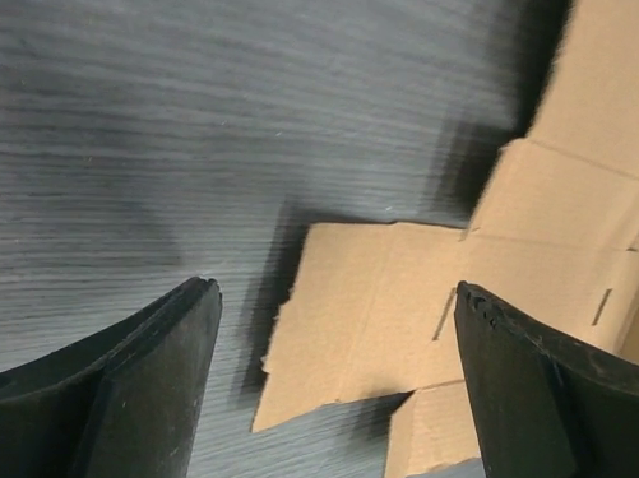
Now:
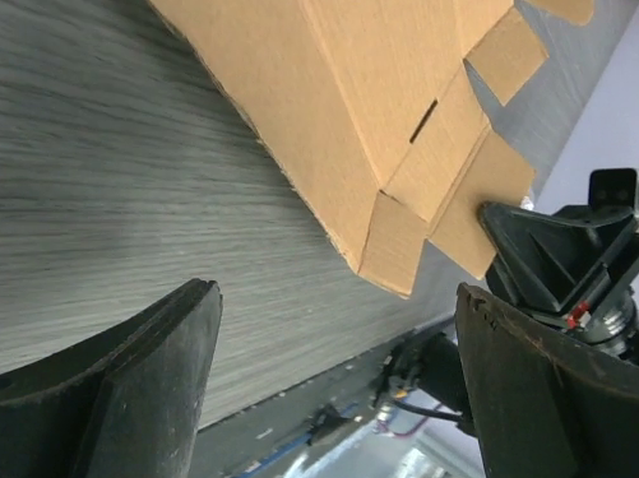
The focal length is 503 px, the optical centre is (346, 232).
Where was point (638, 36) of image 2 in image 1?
out of view
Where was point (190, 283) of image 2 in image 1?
on the gripper
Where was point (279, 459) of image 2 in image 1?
out of view
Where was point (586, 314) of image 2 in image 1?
out of view
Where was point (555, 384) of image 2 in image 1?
on the gripper
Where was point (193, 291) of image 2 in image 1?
on the gripper
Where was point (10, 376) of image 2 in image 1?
on the gripper
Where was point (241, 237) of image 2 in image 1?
out of view
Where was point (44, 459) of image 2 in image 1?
on the gripper
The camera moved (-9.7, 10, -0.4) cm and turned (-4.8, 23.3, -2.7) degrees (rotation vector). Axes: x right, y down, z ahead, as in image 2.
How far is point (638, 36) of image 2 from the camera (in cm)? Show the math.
Match in image 1: out of view, so can't triangulate
Depth by eye: about 70.6 cm
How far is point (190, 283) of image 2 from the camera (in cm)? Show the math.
Match in image 1: it moves with the camera, so can't triangulate
Depth by eye: about 14.3 cm
